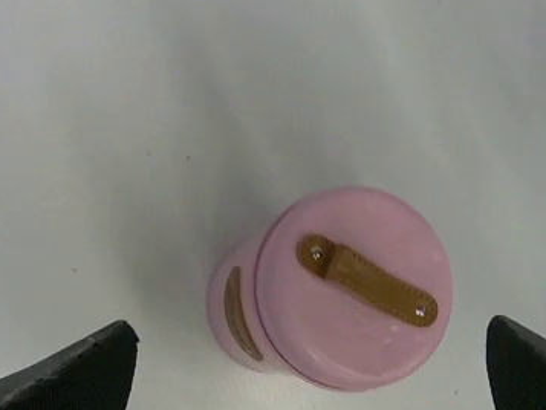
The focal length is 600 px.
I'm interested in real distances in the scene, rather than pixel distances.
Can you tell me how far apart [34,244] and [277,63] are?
9.23 inches

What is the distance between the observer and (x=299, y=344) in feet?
0.96

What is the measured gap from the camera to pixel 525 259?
0.53 m

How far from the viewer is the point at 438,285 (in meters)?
0.32

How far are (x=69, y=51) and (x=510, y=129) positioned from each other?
388 mm

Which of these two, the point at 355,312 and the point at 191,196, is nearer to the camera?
the point at 355,312

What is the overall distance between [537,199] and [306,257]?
346mm

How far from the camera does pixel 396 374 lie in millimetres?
297

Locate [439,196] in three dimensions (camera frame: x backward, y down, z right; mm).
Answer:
(-520, -7, 146)

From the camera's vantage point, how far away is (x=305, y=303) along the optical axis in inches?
11.54

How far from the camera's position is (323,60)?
51.5 centimetres

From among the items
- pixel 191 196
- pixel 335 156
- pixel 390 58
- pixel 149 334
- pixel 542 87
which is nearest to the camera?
pixel 149 334

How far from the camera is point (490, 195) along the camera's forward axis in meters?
0.54

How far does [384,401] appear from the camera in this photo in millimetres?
463

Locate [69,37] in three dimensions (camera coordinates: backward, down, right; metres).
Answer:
(-0.455, -0.121, -0.147)

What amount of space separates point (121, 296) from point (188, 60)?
188 millimetres

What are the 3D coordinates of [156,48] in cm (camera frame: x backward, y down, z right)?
(-47.3, -11.8, -8.8)

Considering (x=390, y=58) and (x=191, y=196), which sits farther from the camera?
(x=390, y=58)

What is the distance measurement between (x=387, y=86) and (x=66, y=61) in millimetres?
261

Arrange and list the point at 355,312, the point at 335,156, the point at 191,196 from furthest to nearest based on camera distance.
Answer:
the point at 335,156 > the point at 191,196 > the point at 355,312

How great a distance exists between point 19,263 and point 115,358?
1.000 feet

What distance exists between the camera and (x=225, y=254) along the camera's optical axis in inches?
17.79

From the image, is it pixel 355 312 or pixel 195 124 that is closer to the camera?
pixel 355 312
